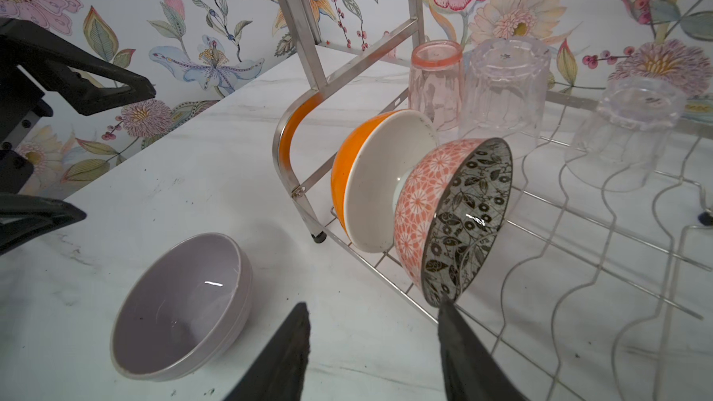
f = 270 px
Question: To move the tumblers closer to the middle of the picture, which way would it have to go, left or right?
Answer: Left

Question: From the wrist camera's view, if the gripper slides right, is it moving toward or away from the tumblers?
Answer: Toward

